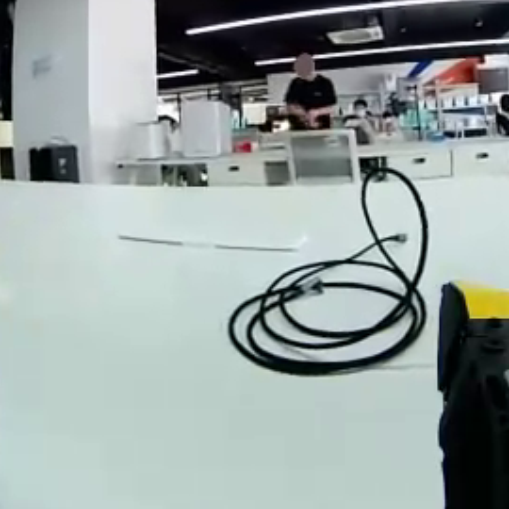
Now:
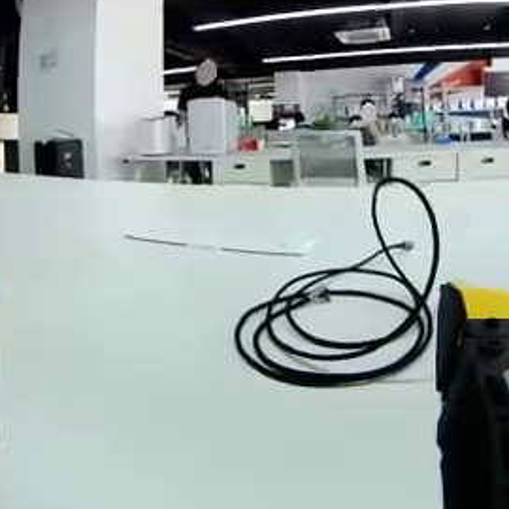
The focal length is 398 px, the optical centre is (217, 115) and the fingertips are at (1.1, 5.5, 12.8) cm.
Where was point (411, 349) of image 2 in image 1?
[405, 336]
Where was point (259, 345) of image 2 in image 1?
[252, 337]
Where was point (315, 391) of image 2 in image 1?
[310, 379]
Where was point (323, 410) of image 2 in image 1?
[318, 398]
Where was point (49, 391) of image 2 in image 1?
[47, 387]
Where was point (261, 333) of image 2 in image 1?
[255, 325]
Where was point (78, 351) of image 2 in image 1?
[74, 348]
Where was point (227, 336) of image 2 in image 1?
[221, 329]
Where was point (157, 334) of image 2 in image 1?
[152, 329]
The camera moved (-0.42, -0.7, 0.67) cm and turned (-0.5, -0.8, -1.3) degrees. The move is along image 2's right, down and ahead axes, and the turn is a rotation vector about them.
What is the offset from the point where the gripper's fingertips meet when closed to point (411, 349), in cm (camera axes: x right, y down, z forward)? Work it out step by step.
Match in image 1: (405, 336)
Lens distortion: too large to triangulate
Estimated depth ≈ 22.6 cm
Right of the camera ≈ 14.1 cm
Down from the camera ≈ 16.9 cm
From the fingertips = (right, down, depth) − fingertips = (14.1, 16.9, 22.6) − (1.1, 5.5, 12.8) = (13.0, 11.4, 9.8) cm
Would the fingertips close on that exact spot? no
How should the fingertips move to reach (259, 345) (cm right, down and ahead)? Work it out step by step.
Match in image 1: (252, 337)
Lens distortion: too large to triangulate
Estimated depth ≈ 26.4 cm
Right of the camera ≈ 3.2 cm
Down from the camera ≈ 17.4 cm
From the fingertips = (right, down, depth) − fingertips = (3.2, 17.4, 26.4) − (1.1, 5.5, 12.8) = (2.1, 11.9, 13.6) cm
Would the fingertips close on that exact spot? no
